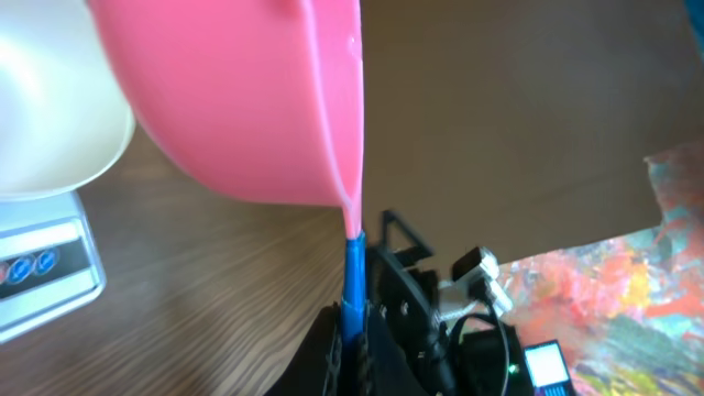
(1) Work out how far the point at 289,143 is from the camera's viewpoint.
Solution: 2.4 inches.
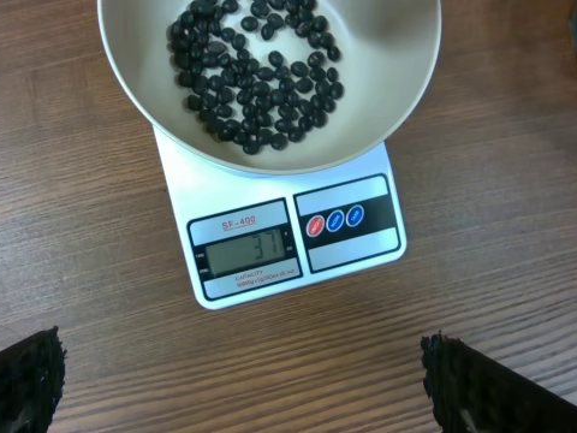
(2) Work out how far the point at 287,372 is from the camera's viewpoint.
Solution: 10.9 inches.
